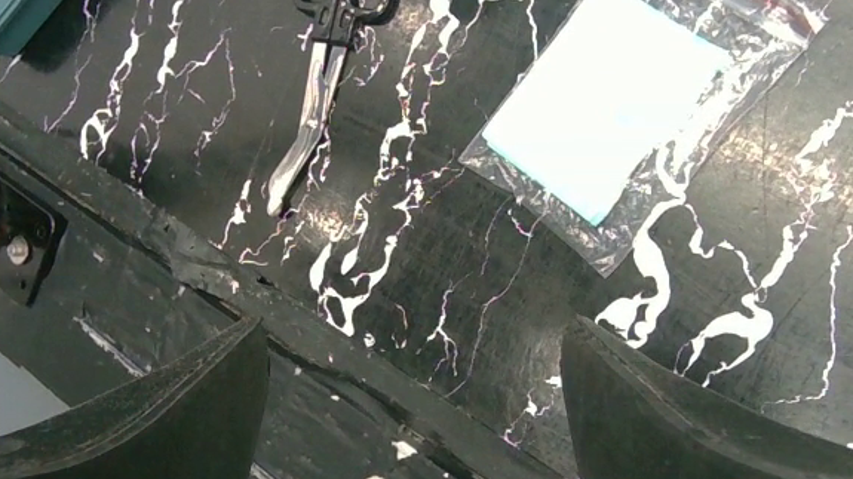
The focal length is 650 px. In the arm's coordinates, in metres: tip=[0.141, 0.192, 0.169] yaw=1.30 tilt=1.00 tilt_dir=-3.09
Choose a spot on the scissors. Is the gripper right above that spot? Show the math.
Scissors: pixel (338, 11)
Spot straight below the gripper: (565, 305)
Error right in the image ≈ -0.117 m
Error up in the image ≈ 0.155 m
Image right, in the arm's axes = (cos(yaw), sin(yaw)) = (cos(1.30), sin(1.30)) = (0.267, 0.964)
Image up, in the arm's axes = (-sin(yaw), cos(yaw)) = (-0.964, 0.267)
Move = error right * image right + error up * image up = -0.117 * (0.267, 0.964) + 0.155 * (-0.964, 0.267) = (-0.181, -0.071) m
New position = tip + move = (0.141, 0.192) + (-0.181, -0.071) = (-0.040, 0.121) m
Length of the move = sqrt((-0.181)^2 + (-0.071)^2) = 0.194 m
Lined up (within 0.02 m)? 0.194 >= 0.02, so no
